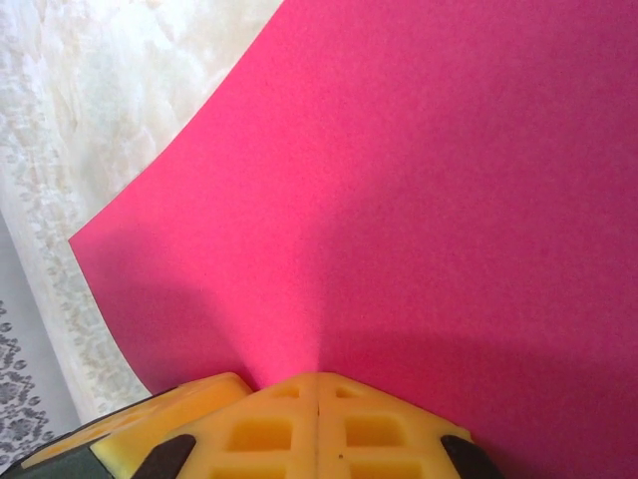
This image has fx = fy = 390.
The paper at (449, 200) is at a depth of 57 millimetres.
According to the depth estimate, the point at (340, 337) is 83 millimetres from the camera.
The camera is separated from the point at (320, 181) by 75 millimetres.
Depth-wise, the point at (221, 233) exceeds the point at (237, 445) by 37 millimetres.
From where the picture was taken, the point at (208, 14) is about 85 millimetres away.
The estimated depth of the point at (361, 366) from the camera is 81 millimetres.
